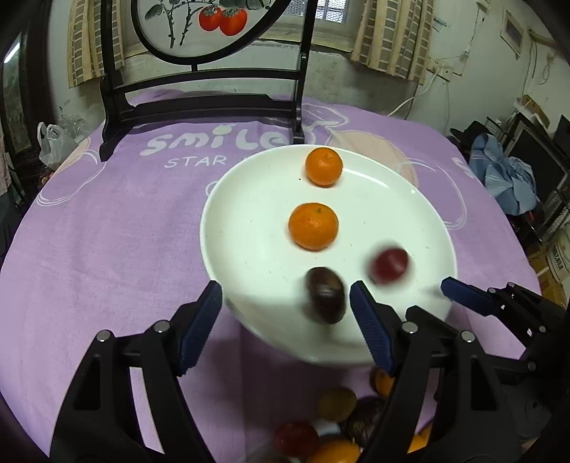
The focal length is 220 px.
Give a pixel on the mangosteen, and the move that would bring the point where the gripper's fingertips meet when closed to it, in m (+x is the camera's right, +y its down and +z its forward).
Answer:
[325, 296], offset (0.027, 0.012, 0.008)

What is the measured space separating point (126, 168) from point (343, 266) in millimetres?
313

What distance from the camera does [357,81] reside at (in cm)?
78.9

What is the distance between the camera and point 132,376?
0.352 feet

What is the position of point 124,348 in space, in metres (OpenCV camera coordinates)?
(-0.065, 0.050, 0.060)

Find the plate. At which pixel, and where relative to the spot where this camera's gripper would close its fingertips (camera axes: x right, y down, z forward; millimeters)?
(228, 228), offset (-51, -33, 65)

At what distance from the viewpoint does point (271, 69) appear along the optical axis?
0.27 m

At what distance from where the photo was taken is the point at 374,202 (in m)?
0.25

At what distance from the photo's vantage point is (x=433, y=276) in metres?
0.18

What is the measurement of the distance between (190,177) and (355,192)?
203 mm

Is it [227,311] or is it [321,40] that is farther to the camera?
[321,40]

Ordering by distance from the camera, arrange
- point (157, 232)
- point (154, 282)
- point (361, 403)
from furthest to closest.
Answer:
1. point (157, 232)
2. point (154, 282)
3. point (361, 403)

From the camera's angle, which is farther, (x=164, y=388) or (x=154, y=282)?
(x=154, y=282)

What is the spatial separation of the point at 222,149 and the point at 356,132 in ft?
0.77

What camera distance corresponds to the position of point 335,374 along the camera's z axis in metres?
0.13

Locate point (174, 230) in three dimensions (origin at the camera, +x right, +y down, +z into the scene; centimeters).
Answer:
(-10.9, 0.4, 19.7)

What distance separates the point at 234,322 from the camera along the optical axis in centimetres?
15.3

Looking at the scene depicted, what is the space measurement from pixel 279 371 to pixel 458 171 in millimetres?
464

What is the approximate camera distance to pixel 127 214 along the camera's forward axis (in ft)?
0.66
